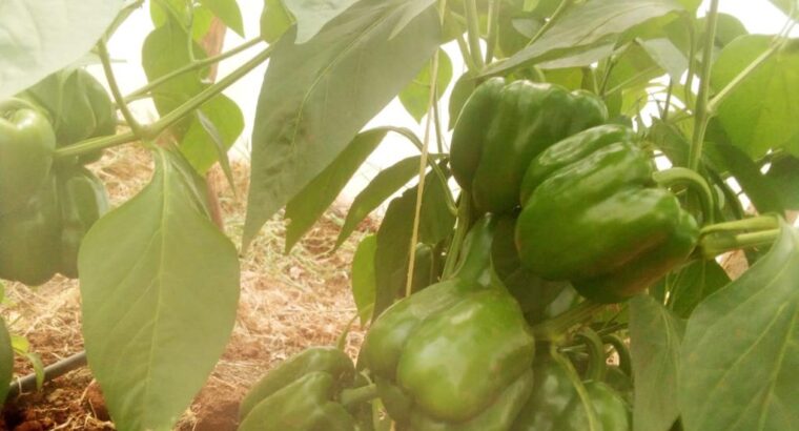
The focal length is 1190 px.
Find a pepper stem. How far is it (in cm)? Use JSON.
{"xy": [738, 234], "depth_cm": 60.6}
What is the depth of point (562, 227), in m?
0.588
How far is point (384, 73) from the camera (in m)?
0.610
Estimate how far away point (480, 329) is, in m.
0.581
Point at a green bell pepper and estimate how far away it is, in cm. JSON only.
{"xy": [601, 218], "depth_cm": 58.3}
